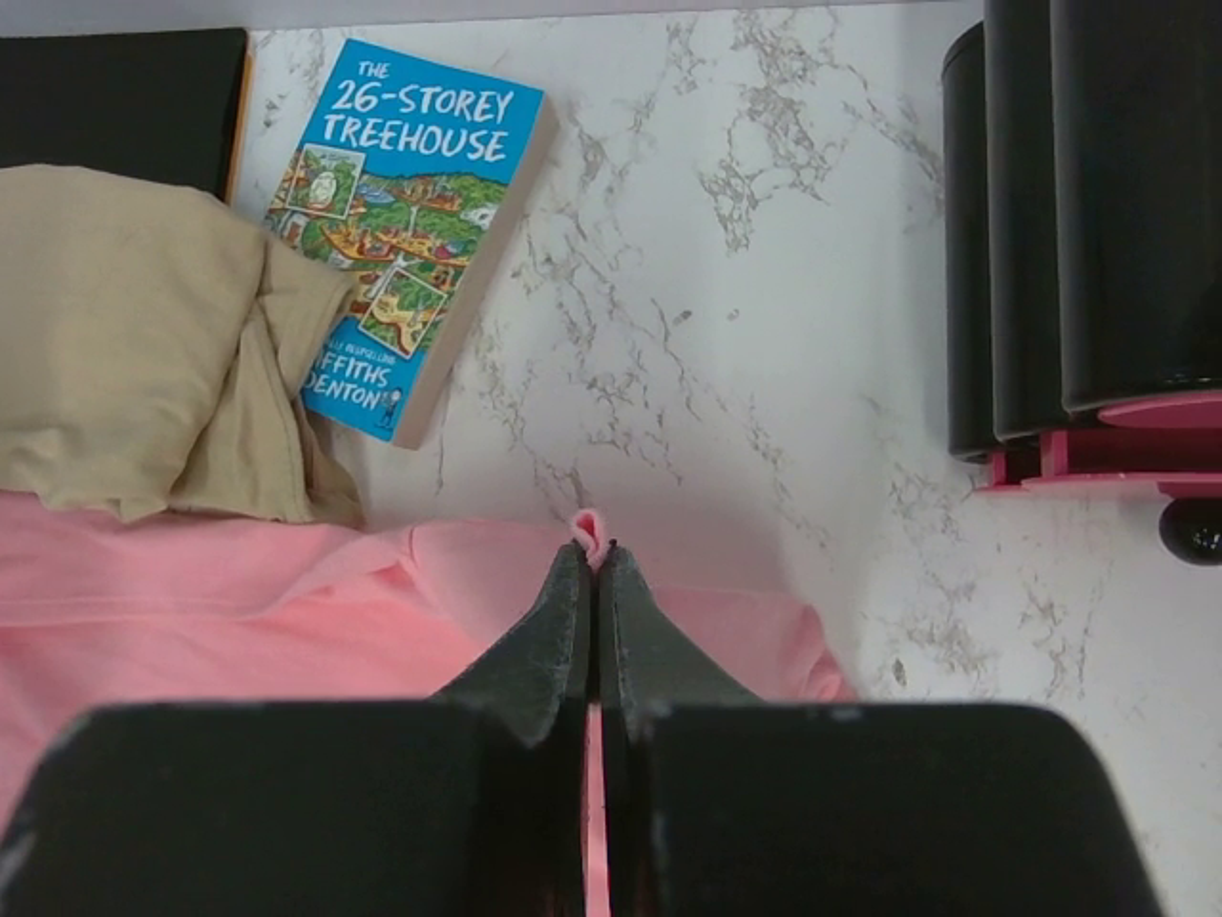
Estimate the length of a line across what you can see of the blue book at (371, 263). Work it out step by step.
Physical size ≈ 19.5 cm
Edges: (309, 407), (456, 69)
Size in pixels = √((456 - 309)² + (407 - 69)²) = 369 px
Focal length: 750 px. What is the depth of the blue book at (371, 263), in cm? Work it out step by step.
Depth = focal length · physical size / size in pixels = 750 · 19.5 / 369 = 39.6 cm
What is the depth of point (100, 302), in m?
0.367
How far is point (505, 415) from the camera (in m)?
0.397
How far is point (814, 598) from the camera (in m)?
0.362
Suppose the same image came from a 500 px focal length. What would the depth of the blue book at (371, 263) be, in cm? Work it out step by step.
Depth = focal length · physical size / size in pixels = 500 · 19.5 / 369 = 26.4 cm
